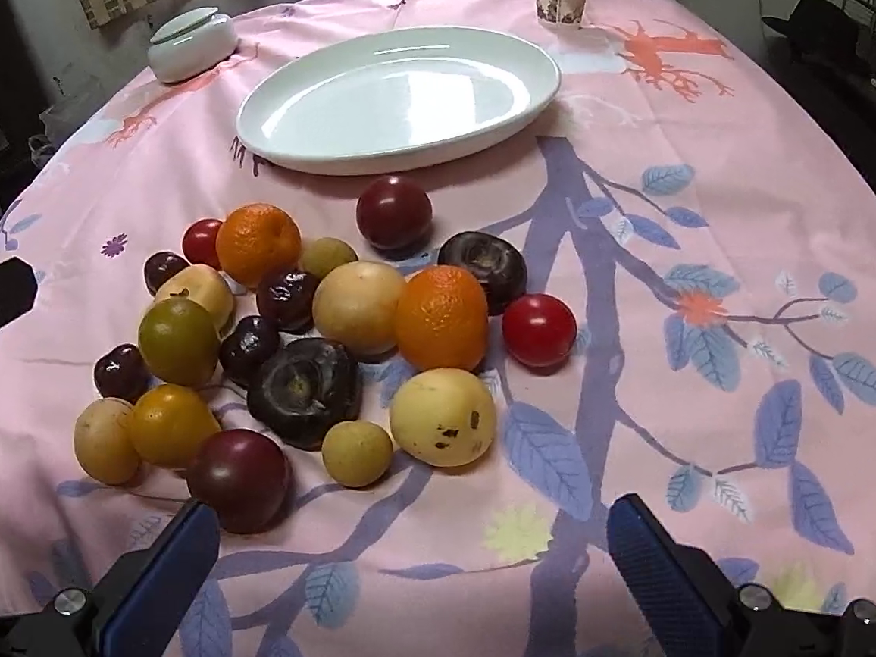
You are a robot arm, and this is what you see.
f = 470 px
Determine whether the red fruit @ (x=393, y=213) is narrower than 9 centimetres. Format: JSON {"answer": true}
which is nearer, the white plate or the red fruit @ (x=393, y=213)
Format: JSON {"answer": "red fruit"}
Planning a pinch grasp on the red tomato @ (x=536, y=326): how wide is it in centimetres? Format: JSON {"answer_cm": 3.1}
